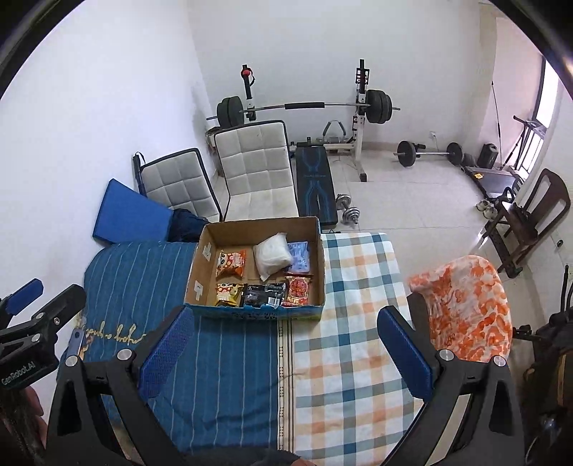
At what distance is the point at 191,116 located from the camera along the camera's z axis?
1.597 metres

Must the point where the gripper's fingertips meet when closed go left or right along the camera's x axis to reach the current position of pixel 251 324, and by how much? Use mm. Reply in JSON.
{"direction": "left", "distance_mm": 87}

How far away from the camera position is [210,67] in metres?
1.574

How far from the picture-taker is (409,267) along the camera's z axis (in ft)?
4.489

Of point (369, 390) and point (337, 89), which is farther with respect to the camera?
point (337, 89)

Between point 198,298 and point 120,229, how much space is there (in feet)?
2.097

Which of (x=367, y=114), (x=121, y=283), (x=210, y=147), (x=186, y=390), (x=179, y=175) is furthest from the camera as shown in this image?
(x=210, y=147)

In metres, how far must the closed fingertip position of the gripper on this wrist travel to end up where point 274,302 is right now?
0.460

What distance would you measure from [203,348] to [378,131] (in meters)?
2.546

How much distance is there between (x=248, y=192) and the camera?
4.453 ft

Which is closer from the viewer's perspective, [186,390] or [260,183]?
[186,390]

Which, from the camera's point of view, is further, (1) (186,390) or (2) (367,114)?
(2) (367,114)

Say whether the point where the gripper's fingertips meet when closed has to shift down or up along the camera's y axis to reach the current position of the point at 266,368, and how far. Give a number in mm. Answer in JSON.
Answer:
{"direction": "down", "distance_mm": 275}

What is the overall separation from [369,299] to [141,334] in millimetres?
700

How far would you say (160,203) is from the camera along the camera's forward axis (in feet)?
3.787

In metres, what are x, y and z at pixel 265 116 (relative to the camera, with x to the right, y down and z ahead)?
(-0.192, -1.269, 1.948)

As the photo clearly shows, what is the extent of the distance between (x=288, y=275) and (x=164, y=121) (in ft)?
4.691

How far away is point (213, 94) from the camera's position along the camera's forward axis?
182.1 centimetres

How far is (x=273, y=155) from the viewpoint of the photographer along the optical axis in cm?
118.9

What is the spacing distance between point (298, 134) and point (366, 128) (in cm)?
77.5

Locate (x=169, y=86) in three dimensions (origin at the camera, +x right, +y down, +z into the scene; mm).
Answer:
(-873, -1195, 1195)

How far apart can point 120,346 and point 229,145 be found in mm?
1103

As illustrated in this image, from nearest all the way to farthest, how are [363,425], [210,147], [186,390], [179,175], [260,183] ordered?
[363,425] → [186,390] → [179,175] → [260,183] → [210,147]

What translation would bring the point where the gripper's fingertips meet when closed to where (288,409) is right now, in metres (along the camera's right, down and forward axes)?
(0.009, 0.359, 0.288)

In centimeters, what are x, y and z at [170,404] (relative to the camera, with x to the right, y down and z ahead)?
(-31.1, 44.1, 41.9)

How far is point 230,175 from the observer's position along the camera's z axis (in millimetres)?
1264

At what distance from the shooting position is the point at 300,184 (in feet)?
5.751
